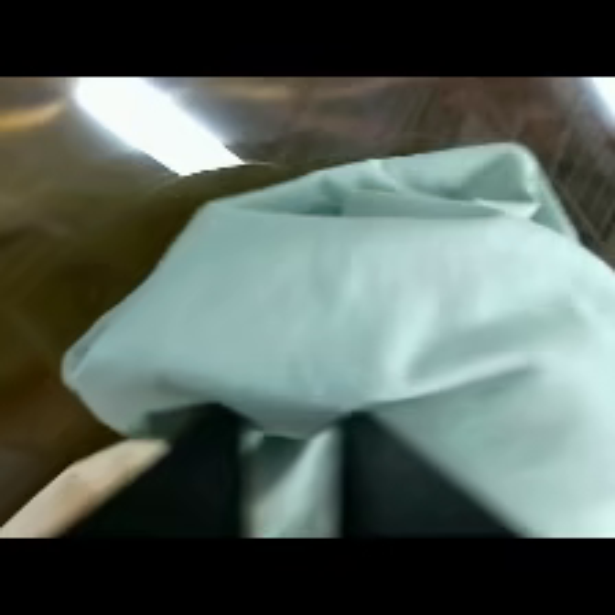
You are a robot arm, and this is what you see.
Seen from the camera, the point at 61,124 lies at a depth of 17.1cm.
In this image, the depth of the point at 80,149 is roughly 17.5cm.
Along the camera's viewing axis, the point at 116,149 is 18.0cm out.
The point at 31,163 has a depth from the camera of 16.9cm.
